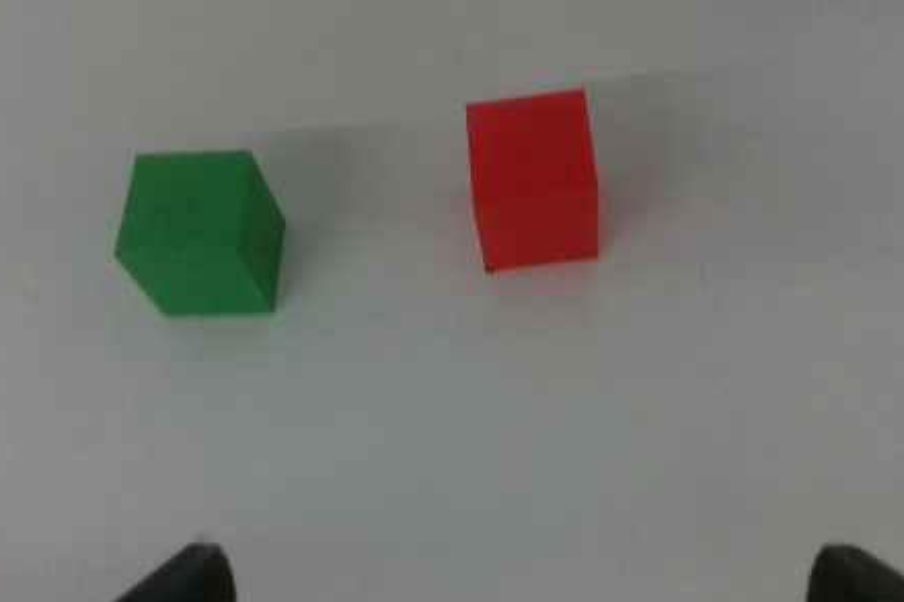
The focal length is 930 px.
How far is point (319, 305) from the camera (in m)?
0.416
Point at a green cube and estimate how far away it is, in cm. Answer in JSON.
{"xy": [200, 243], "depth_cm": 37.5}
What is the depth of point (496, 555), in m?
0.355
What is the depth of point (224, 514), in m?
0.376
